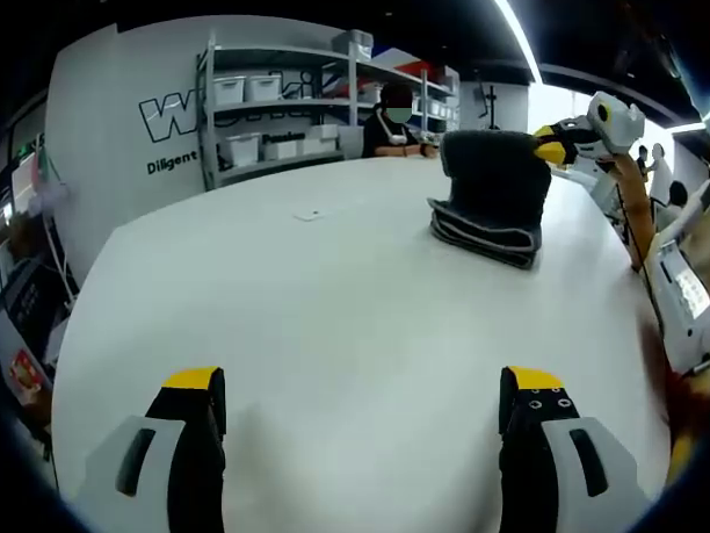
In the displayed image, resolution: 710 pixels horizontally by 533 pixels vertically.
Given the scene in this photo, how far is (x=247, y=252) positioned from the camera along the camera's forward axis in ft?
1.02

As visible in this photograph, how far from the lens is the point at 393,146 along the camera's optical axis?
4.649 ft

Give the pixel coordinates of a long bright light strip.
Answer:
[516,30]

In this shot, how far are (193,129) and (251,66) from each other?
90.0 cm

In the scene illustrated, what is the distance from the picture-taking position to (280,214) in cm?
45.1

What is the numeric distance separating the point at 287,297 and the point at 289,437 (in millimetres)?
135

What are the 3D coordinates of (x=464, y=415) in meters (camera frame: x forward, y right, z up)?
(0.118, 0.065, -0.090)

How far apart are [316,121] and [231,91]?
4.661 feet

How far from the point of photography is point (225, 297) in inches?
8.90

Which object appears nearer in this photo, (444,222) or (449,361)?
(449,361)

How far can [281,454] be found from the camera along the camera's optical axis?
0.10 m

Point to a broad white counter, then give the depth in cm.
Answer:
[333, 322], 19.7 cm

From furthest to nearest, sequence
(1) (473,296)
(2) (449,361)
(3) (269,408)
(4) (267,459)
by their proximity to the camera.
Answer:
(1) (473,296)
(2) (449,361)
(3) (269,408)
(4) (267,459)

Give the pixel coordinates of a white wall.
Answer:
(114,89)

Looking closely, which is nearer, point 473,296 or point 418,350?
point 418,350

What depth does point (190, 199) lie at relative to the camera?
0.70 m

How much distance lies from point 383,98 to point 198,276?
5.464 feet

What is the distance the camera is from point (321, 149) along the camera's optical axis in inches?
89.58

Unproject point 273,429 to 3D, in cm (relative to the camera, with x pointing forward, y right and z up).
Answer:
(11.6, -4.8, -9.5)

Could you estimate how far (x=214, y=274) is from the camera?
0.872ft
